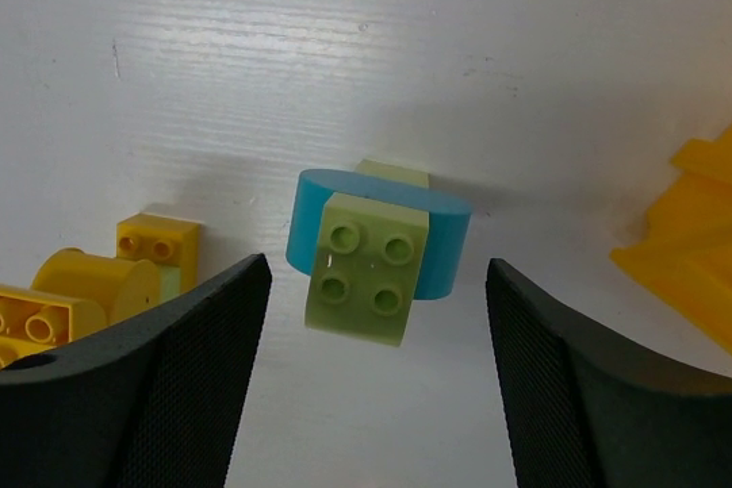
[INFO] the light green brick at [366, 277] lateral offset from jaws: 0.003 m left
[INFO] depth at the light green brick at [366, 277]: 0.158 m
